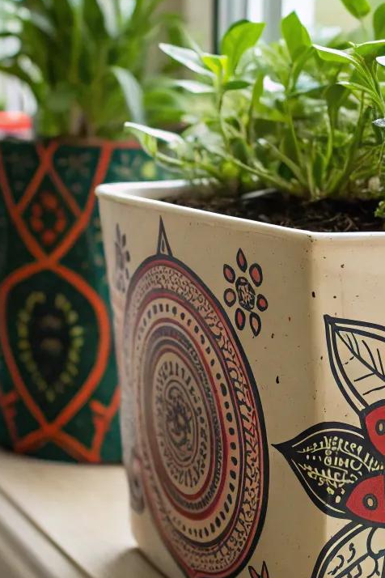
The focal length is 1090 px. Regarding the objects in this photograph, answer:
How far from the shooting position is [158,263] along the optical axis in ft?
1.47

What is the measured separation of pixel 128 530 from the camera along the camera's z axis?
568 mm

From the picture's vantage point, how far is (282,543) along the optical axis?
1.30 feet

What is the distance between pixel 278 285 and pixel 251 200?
0.12m

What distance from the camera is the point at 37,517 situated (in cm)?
58

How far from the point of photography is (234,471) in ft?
1.37

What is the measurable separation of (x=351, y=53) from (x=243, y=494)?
168 millimetres

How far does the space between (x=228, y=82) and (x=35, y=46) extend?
0.24 m

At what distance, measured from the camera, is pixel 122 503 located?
0.60 meters

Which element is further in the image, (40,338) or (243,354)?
(40,338)

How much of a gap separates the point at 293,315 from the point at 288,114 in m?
0.12

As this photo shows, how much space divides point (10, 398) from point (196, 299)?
279 mm

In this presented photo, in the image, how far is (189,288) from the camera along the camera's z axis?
0.42 metres

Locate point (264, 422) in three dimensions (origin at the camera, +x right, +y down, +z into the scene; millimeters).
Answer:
(26, 47, 394)

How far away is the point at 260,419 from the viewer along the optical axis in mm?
395

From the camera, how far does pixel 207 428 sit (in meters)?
0.43

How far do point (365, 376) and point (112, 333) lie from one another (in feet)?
0.92

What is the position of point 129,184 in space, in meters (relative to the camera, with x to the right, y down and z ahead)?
(-0.03, -0.05, 0.51)

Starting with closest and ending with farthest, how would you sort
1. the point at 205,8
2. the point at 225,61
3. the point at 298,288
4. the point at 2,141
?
1. the point at 298,288
2. the point at 225,61
3. the point at 2,141
4. the point at 205,8

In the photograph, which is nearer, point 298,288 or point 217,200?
point 298,288

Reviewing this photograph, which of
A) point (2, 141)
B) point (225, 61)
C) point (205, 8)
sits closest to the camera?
point (225, 61)

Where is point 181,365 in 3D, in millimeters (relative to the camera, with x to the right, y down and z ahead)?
(-4, 30, 440)

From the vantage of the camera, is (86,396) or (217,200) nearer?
(217,200)
